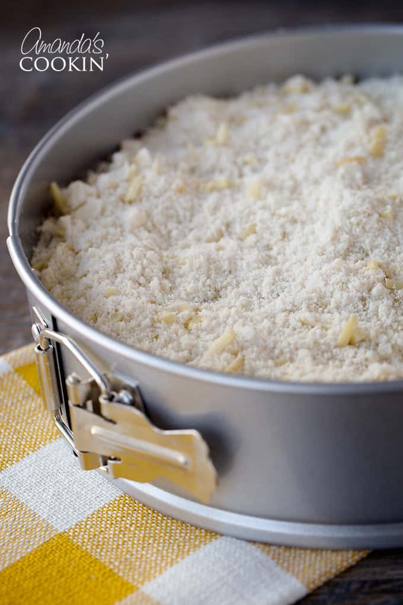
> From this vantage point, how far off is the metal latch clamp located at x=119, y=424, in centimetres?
33 cm, roughly.
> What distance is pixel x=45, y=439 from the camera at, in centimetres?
Looks like 40 cm.
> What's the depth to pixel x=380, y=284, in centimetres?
That's 38 cm.
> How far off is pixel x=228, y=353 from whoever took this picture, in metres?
Approximately 0.35 m.
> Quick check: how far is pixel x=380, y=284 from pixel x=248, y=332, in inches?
About 2 in apart.
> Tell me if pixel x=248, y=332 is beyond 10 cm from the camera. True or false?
true
